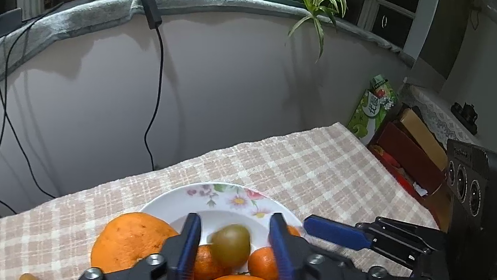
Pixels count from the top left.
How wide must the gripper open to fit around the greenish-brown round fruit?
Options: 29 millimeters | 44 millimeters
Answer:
29 millimeters
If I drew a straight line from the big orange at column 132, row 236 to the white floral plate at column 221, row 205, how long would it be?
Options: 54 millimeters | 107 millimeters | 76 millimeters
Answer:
107 millimeters
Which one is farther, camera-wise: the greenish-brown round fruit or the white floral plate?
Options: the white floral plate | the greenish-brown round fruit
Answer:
the white floral plate
